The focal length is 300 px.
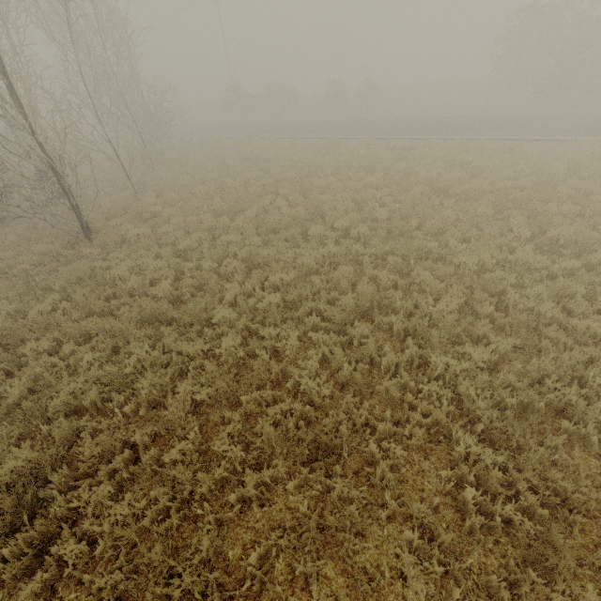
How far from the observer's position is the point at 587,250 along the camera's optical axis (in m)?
7.61

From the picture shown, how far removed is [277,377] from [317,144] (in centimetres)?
1764

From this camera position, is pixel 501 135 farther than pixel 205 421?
Yes

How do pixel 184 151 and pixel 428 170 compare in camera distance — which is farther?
pixel 184 151

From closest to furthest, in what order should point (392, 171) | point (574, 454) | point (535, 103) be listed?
point (574, 454) < point (392, 171) < point (535, 103)

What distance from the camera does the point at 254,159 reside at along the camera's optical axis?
19344mm

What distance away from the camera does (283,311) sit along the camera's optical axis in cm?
746

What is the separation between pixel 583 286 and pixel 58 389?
10745 mm

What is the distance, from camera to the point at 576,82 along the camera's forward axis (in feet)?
72.0

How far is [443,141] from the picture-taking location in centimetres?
1752

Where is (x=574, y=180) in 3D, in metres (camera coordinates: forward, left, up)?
(10.38, -9.45, 4.13)

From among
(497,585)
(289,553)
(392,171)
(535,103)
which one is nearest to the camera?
(497,585)

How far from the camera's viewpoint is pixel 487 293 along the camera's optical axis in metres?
6.89

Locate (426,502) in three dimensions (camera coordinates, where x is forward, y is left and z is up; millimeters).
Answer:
(3791, -1593, -2553)

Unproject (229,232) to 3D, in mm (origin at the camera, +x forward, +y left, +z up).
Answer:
(10508, 2479, 2381)

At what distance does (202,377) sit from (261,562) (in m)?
2.75

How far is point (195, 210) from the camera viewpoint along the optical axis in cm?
1254

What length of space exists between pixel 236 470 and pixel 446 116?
27216 mm

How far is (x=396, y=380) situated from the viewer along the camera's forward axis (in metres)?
5.17

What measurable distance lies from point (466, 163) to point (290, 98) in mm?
30552

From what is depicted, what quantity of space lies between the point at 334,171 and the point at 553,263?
9471mm

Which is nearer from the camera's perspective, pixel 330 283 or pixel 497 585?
pixel 497 585

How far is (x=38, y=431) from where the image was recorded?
18.0ft
